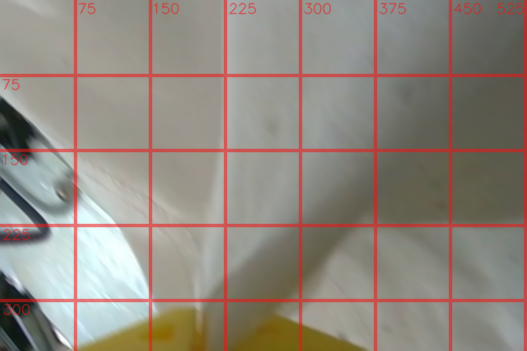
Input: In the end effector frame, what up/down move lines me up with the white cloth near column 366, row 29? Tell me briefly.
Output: 2.1 inches up in the tool frame.
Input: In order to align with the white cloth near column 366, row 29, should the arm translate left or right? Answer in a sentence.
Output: That's right.
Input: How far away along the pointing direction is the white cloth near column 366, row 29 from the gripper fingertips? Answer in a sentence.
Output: That'd be 0.4 inches.
